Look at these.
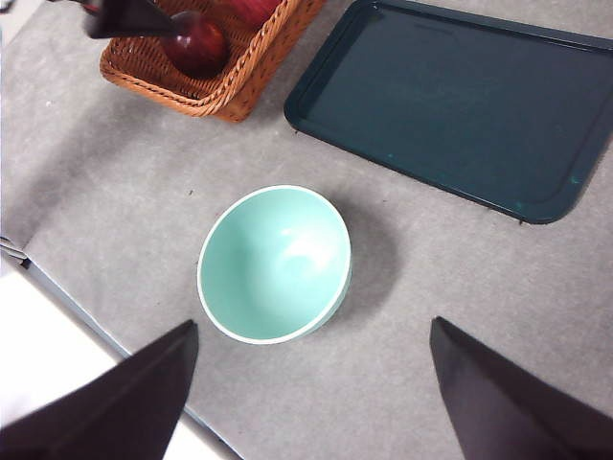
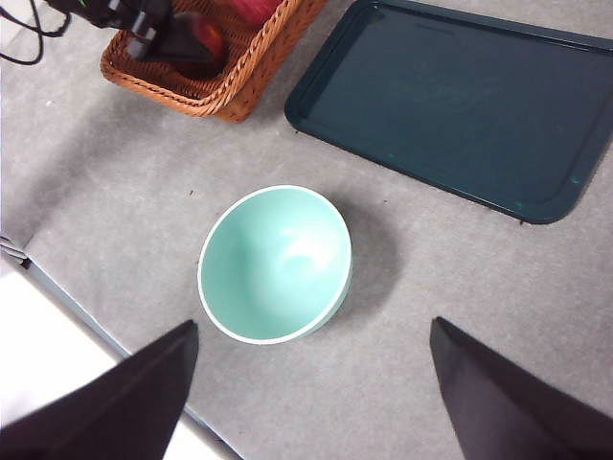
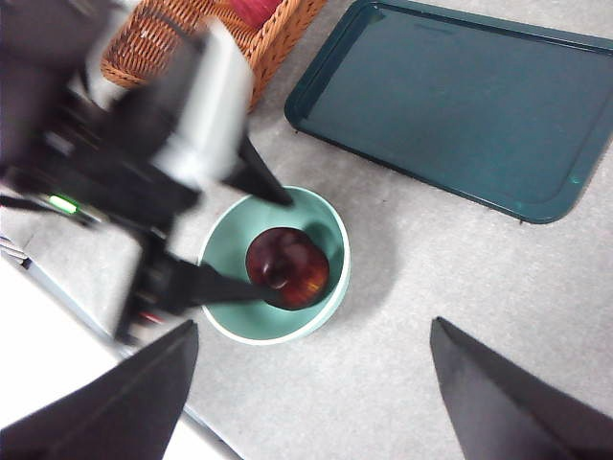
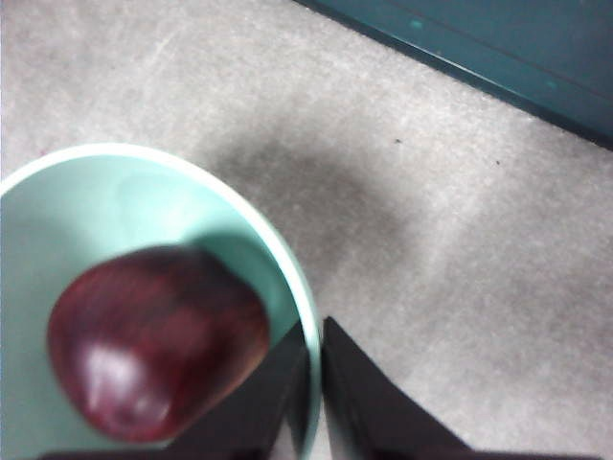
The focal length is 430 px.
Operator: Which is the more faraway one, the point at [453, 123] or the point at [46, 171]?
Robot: the point at [453, 123]
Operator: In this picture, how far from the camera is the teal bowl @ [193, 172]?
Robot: ~109 mm
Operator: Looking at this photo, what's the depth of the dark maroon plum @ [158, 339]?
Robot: ~110 mm
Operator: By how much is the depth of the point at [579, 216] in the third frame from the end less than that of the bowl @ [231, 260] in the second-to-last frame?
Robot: 51 mm
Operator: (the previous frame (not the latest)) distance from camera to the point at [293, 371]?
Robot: ~333 mm
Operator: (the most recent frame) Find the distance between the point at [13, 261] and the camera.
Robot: ~136 mm
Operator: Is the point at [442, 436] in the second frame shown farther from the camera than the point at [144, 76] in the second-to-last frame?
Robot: no
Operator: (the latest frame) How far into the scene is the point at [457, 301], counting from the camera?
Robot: ~148 mm
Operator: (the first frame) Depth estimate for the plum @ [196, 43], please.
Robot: ~426 mm
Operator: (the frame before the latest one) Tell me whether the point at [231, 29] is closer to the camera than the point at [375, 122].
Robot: no
